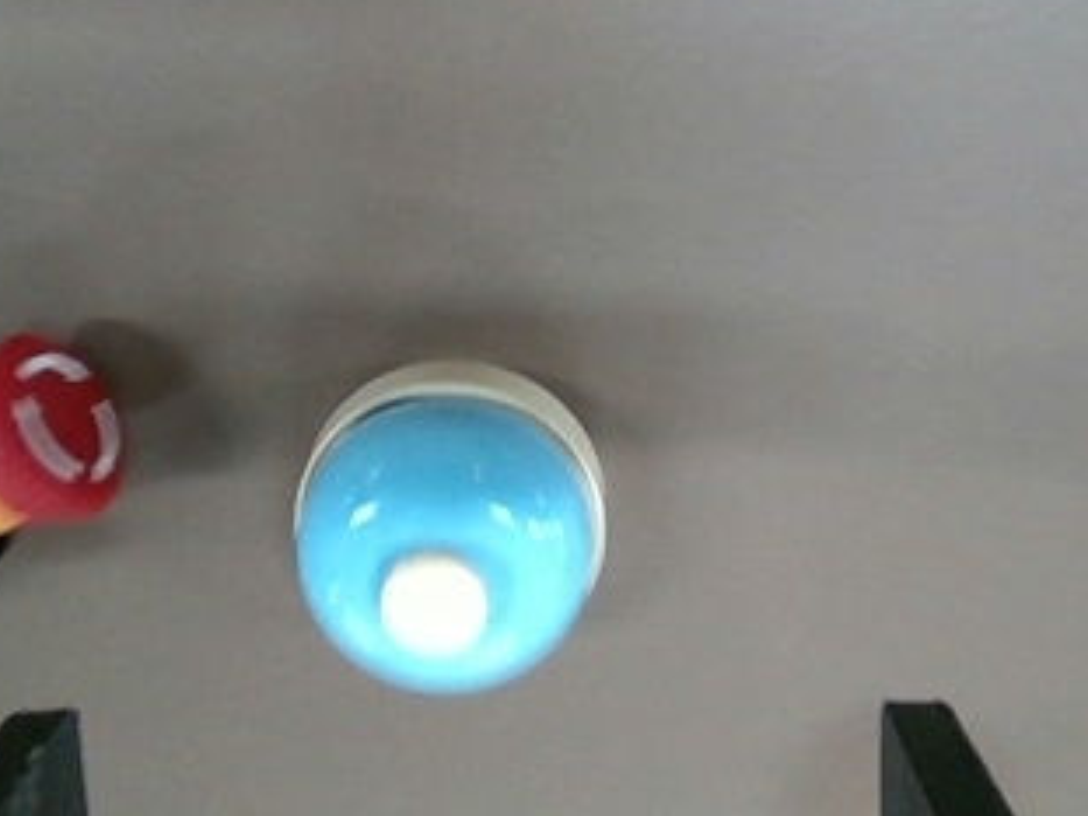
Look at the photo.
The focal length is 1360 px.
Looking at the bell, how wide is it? 6.2 cm
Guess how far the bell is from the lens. 25.4 cm
